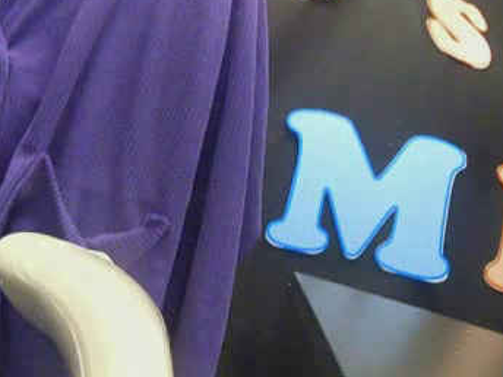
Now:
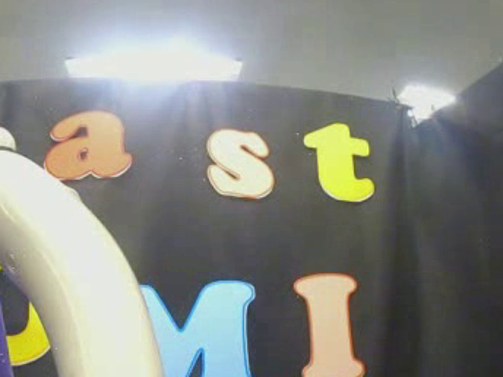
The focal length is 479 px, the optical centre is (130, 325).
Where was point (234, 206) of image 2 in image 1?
[449, 67]
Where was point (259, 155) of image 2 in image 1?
[478, 28]
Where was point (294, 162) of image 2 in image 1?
out of view
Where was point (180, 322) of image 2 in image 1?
[377, 168]
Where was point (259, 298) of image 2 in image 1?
[467, 170]
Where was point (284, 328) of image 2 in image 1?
[481, 212]
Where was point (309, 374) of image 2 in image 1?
[492, 273]
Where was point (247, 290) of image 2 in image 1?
[459, 156]
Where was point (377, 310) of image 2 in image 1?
out of view
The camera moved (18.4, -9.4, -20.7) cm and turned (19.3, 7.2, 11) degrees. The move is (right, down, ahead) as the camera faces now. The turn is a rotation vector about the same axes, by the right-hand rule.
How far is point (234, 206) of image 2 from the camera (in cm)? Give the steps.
Match in image 1: (449, 67)
Lens distortion: too large to triangulate
Estimated depth ≈ 107.3 cm
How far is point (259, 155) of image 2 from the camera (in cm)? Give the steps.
Match in image 1: (478, 28)
Lens distortion: too large to triangulate
Estimated depth ≈ 108.9 cm
